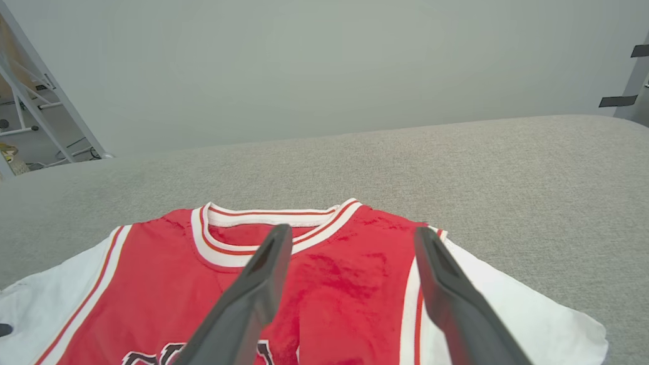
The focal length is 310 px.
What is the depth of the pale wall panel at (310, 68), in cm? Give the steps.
Actual size ≈ 117.3 cm
Opposite edges: (48, 68), (633, 68)
Size in pixels = 633 - 48 = 585 px
Distance from the camera = focal length · actual size / size in pixels = 310 · 117.3 / 585 = 62.2 cm
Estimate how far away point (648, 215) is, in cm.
25.3
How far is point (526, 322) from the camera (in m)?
0.196
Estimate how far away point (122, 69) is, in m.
0.629
